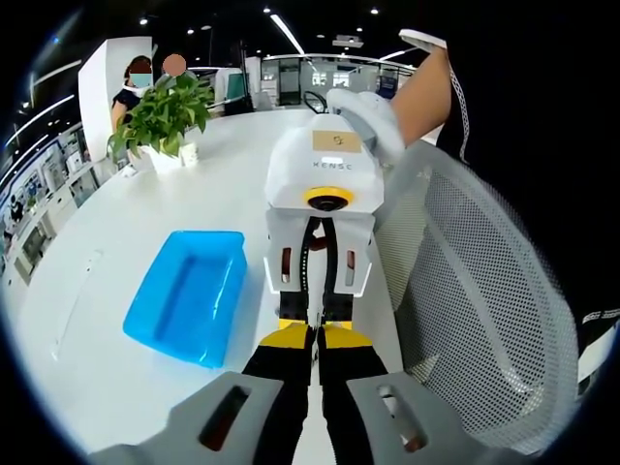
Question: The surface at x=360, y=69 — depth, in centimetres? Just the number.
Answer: 380.8

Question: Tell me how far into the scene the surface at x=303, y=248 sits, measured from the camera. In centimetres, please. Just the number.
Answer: 15.4

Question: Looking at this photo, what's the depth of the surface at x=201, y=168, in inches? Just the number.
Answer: 21.8

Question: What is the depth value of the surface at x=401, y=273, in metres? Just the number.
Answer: 0.287

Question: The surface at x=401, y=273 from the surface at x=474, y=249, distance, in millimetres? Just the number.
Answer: 126

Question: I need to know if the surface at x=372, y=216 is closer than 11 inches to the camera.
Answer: yes

